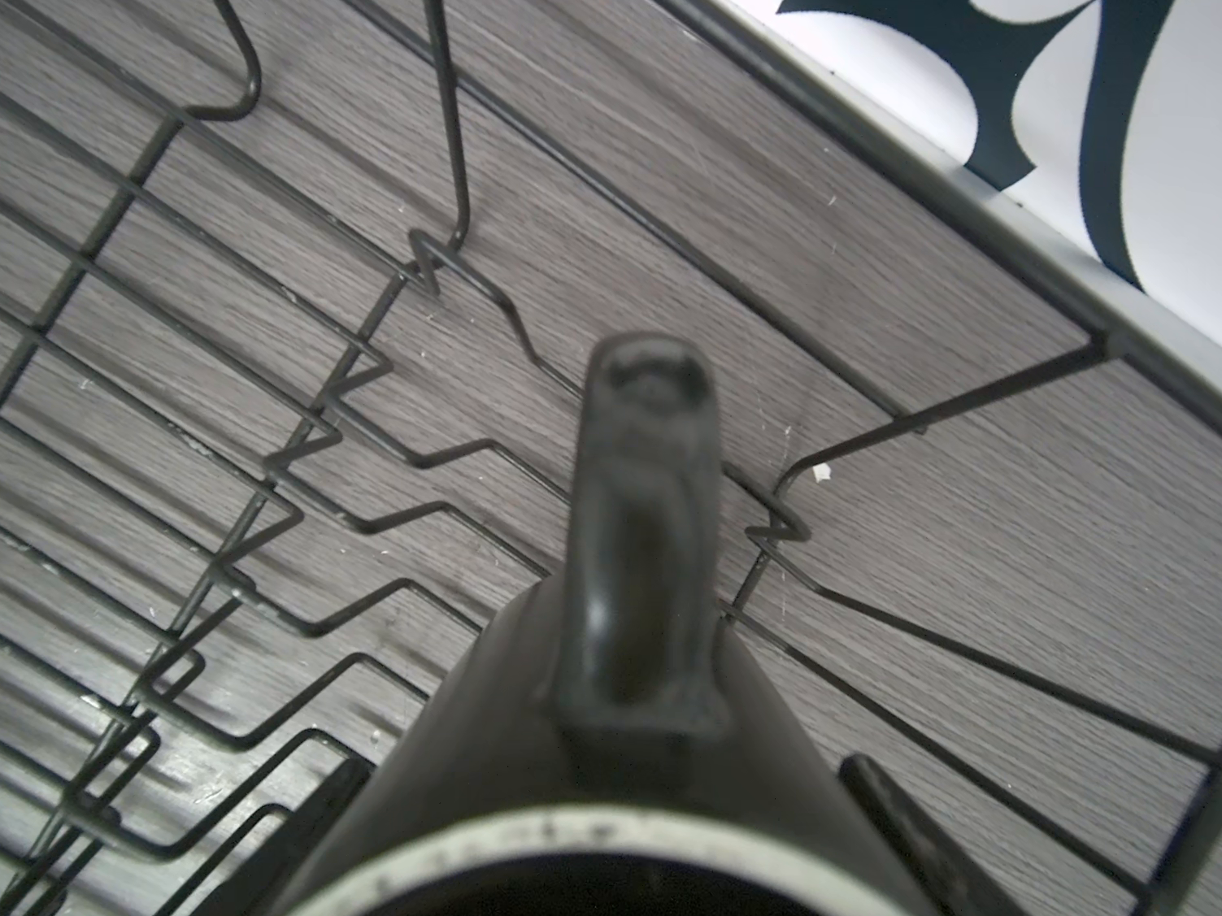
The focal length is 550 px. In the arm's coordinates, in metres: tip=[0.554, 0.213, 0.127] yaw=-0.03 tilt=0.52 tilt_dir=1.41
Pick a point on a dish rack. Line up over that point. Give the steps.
Dish rack: at (1, 759)
Spot straight below the gripper: (591, 635)
Gap right in the image ≈ -0.193 m
Gap up in the image ≈ -0.036 m
Image right, in the arm's axes = (cos(yaw), sin(yaw)) = (cos(-0.03), sin(-0.03)) = (1.000, -0.030)
Image up, in the arm's axes = (-sin(yaw), cos(yaw)) = (0.030, 1.000)
Move = gap right * image right + gap up * image up = -0.193 * (1.000, -0.030) + (-0.036) * (0.030, 1.000) = (-0.194, -0.030) m
Goal = tip + move = (0.554, 0.213) + (-0.194, -0.030) = (0.360, 0.183) m
Length of the move = sqrt((-0.194)^2 + (-0.030)^2) = 0.196 m
Lined up to begin with (within 0.02 m)? 0.196 >= 0.02, so no
